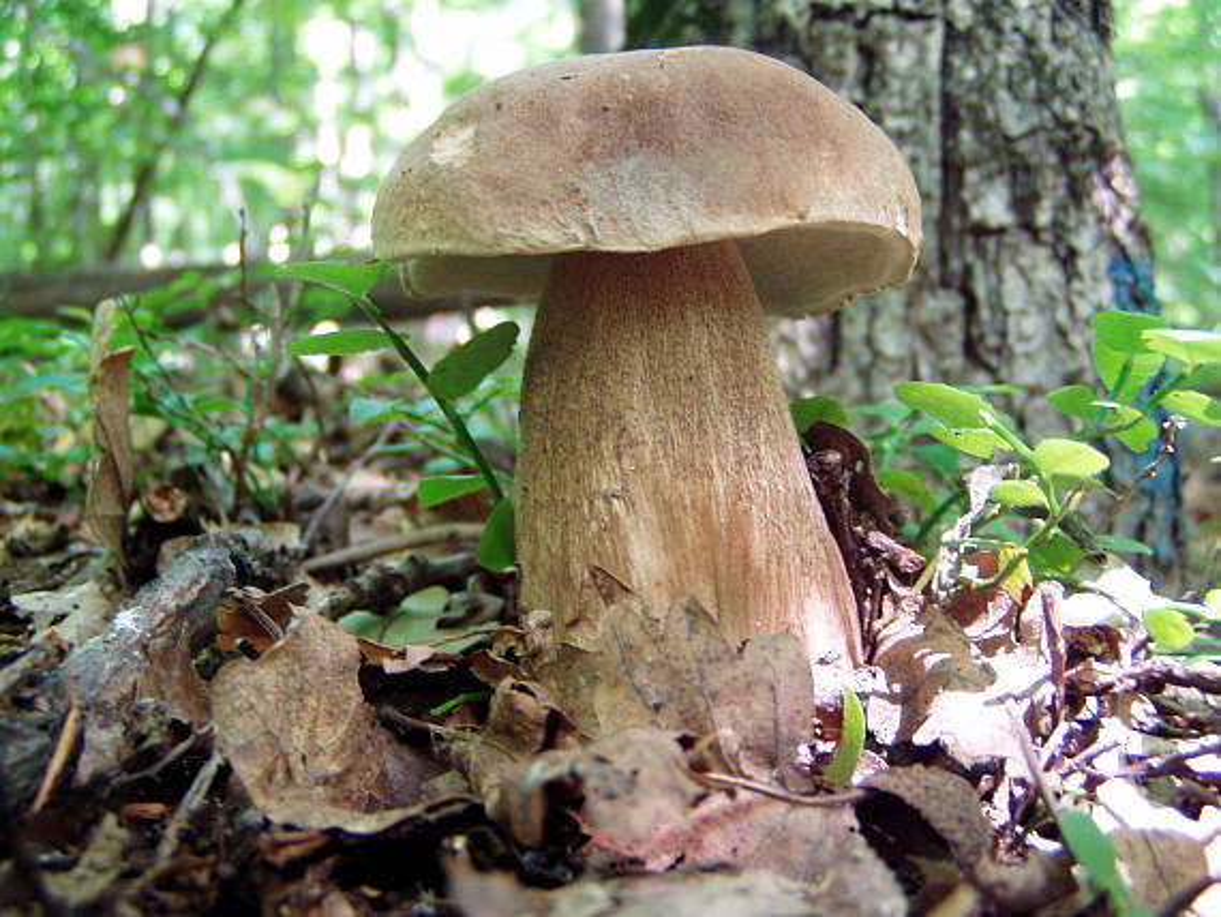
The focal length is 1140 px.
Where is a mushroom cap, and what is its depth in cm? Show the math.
Location: (652, 176)
Edge pixels: (386, 181), (913, 181)
Size in pixels = 913 - 386 = 527 px
True size ~ 11.0 cm
Distance = focal length * true size / size in pixels = 1140 * 11.0 / 527 = 23.8 cm
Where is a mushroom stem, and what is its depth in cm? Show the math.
Location: (671, 453)
Edge pixels: (577, 256), (817, 658)
Size in pixels = sqrt((817 - 577)**2 + (658 - 256)**2) = 468 px
True size ~ 11.1 cm
Distance = focal length * true size / size in pixels = 1140 * 11.1 / 468 = 27.0 cm
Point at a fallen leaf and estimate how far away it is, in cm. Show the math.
Location: (688, 684)
Edge pixels: (547, 648), (812, 718)
Size in pixels = sqrt((812 - 547)**2 + (718 - 648)**2) = 274 px
True size ~ 5.2 cm
Distance = focal length * true size / size in pixels = 1140 * 5.2 / 274 = 21.6 cm
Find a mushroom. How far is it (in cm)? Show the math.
Location: (660, 313)
Edge pixels: (613, 56), (733, 639)
Size in pixels = sqrt((733 - 613)**2 + (639 - 56)**2) = 595 px
True size ~ 13.8 cm
Distance = focal length * true size / size in pixels = 1140 * 13.8 / 595 = 26.4 cm
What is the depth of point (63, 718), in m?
0.20
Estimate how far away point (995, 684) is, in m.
0.23
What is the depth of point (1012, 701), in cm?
23.2
